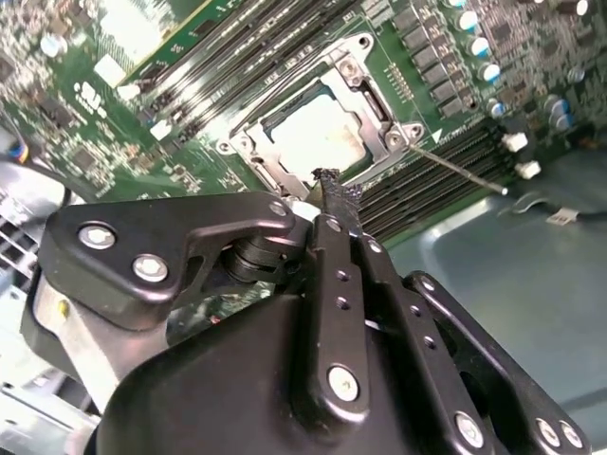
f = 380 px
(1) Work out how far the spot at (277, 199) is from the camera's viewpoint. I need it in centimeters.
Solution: 11.7 cm.
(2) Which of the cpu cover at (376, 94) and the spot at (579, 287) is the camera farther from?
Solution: The cpu cover at (376, 94).
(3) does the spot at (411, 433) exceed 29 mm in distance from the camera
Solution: Yes.
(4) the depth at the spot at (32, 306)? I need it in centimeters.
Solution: 7.7 cm.
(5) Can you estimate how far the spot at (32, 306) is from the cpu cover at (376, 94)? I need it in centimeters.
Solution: 17.4 cm.
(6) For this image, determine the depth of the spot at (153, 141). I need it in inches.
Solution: 8.6 in.
